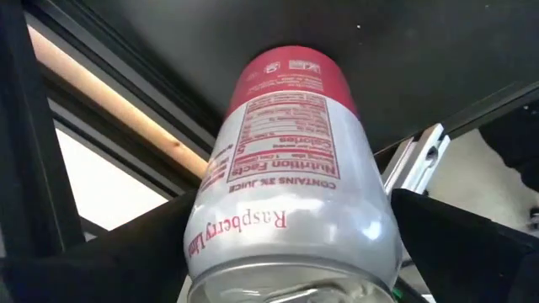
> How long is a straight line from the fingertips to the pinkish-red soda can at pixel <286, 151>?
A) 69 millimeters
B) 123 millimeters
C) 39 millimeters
C
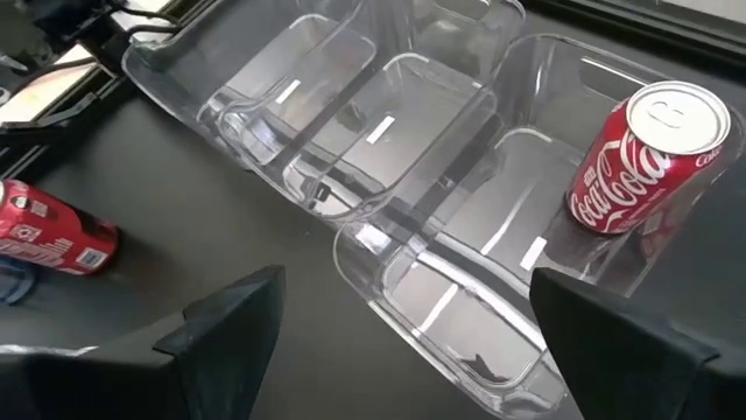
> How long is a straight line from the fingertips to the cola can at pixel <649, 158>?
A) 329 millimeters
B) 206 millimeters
B
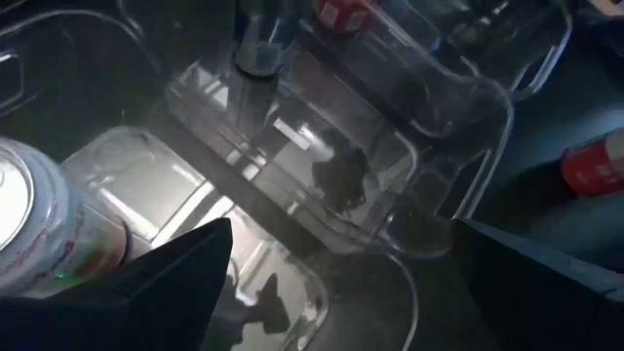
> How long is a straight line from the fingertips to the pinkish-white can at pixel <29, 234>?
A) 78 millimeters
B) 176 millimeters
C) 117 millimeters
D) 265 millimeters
C
